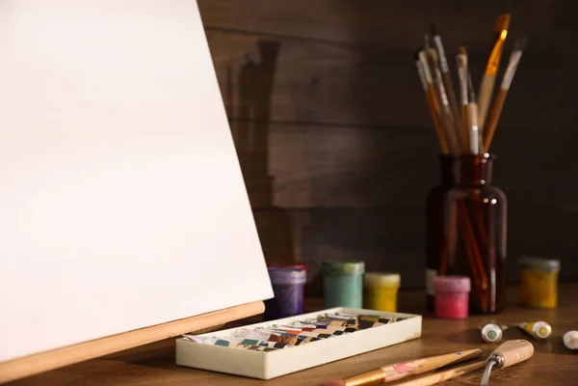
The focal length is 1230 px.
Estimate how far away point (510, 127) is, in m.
1.37
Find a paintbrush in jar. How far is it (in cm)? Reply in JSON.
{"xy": [446, 78], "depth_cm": 113.8}
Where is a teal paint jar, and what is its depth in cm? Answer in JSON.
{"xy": [343, 284], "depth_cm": 109.0}
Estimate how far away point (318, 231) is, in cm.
122.8
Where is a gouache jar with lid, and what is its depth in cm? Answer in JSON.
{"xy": [285, 292], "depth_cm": 104.3}
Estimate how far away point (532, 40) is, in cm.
137.7
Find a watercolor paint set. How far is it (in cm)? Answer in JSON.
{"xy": [296, 342], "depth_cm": 88.6}
